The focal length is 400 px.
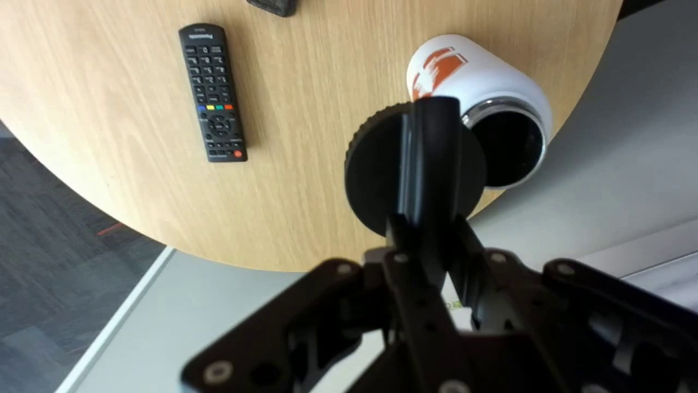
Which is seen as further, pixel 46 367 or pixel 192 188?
pixel 46 367

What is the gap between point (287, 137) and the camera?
19.57 inches

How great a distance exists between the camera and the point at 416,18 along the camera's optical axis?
0.428 metres

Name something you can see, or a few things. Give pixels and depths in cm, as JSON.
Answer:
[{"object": "lid", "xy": [376, 174], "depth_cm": 17.9}]

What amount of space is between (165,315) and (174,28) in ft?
1.919

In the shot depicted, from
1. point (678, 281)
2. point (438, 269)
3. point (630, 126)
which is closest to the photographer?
point (438, 269)

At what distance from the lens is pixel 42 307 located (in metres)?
1.596

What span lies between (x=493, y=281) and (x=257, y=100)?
0.419 metres

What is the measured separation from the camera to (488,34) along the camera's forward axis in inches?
17.00

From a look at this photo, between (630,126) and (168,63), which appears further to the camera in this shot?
(630,126)

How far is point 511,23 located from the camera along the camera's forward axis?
0.426m

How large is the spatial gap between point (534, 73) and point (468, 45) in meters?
0.130

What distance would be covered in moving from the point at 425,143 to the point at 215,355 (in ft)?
0.318

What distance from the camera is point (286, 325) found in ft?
0.313

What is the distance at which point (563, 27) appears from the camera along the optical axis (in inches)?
16.76

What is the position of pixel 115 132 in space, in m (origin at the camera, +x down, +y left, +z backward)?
(-0.083, 0.300, -0.508)

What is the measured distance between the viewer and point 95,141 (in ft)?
1.691

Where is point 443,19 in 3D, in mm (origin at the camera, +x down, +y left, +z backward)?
(-190, -98, -427)
